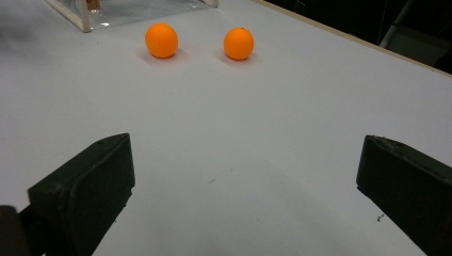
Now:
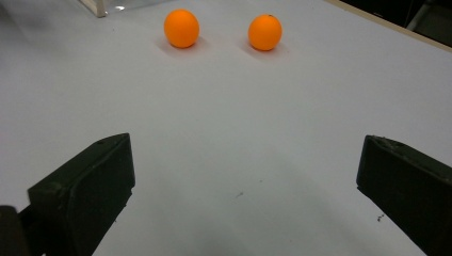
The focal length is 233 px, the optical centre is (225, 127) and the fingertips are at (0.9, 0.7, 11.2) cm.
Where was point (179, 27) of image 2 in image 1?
[159, 39]
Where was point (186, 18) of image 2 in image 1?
[165, 31]
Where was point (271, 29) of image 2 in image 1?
[244, 40]
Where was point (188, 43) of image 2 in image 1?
[168, 53]
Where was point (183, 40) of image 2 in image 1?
[164, 50]
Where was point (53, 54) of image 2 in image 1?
[40, 64]
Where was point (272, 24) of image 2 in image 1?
[245, 36]
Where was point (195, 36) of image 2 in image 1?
[174, 48]
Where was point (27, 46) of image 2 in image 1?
[14, 56]
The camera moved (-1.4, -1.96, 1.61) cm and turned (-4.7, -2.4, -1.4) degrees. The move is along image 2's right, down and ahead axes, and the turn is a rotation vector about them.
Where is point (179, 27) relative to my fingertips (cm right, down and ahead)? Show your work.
Match in image 1: (159, 39)
Lens distortion: small
With the camera's turn undone = (159, 39) rotated by (4.7, 2.4, 1.4) degrees = (170, 16)
Shift in y = 16 - 27 = -11 px
Pixels from centre = 16 - 127 = -111 px
Depth = (focal length · move down - pixels from centre · move ahead) / shift = (233 · (-1.96) - (-111) · 1.61) / (-11) = (-456.68 - (-178.71)) / (-11) = -277.97 / (-11) = 25.3 cm
Right of the camera ≈ -5.1 cm
Down from the camera ≈ -11.0 cm
Offset = (right, down, depth) - fingertips = (-5.1, -11.0, 25.3) - (0.9, 0.7, 11.2) = (-6.0, -11.7, 14.1) cm
Between the fingers? no
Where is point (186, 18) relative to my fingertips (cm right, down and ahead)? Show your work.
Match in image 1: (165, 31)
Lens distortion: small
With the camera's turn undone = (165, 31) rotated by (4.7, 2.4, 1.4) degrees = (176, 8)
Shift in x = 176 - 186 = -10 px
Pixels from centre = 176 - 225 = -49 px
Depth = (focal length · move right - pixels from centre · move ahead) / shift = (233 · (-1.4) - (-49) · 1.61) / (-10) = (-326.2 - (-78.89)) / (-10) = -247.31 / (-10) = 24.7 cm
Right of the camera ≈ -4.2 cm
Down from the camera ≈ -11.7 cm
Offset = (right, down, depth) - fingertips = (-4.2, -11.7, 24.7) - (0.9, 0.7, 11.2) = (-5.1, -12.4, 13.5) cm
Between the fingers? no
